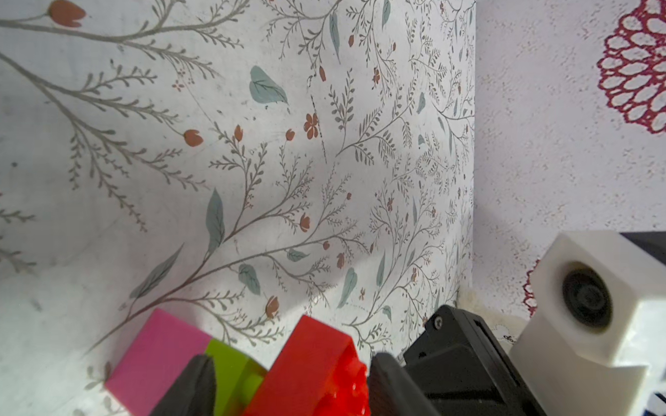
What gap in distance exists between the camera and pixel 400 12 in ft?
1.057

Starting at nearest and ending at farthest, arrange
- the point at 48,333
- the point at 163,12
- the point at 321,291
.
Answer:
the point at 48,333
the point at 163,12
the point at 321,291

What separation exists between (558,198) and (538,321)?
56.1 centimetres

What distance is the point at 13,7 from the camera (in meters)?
0.088

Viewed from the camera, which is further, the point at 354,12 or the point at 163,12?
the point at 354,12

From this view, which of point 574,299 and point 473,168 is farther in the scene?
point 473,168

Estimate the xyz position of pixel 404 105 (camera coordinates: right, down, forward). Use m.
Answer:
(0.069, -0.098, 0.341)

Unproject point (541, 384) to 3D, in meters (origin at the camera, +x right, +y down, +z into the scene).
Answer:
(0.089, 0.071, 0.161)

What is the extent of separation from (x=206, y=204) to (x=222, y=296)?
44mm

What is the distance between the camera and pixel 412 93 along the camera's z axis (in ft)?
1.174

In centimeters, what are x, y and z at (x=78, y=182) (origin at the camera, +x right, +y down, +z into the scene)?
(-8.8, -0.8, 10.8)

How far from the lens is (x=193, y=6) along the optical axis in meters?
0.138

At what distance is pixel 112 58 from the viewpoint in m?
0.113

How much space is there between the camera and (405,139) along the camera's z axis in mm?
346

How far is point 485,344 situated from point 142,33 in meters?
0.207

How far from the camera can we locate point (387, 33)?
29.9 cm

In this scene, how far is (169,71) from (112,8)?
28 millimetres

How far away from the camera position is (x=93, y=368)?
0.117 metres

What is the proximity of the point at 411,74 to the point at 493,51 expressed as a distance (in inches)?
14.84

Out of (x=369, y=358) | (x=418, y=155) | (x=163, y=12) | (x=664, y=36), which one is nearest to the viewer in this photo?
(x=163, y=12)

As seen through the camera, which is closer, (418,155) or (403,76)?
(403,76)

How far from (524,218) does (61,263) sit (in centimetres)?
70.8

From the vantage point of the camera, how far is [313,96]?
0.709 ft
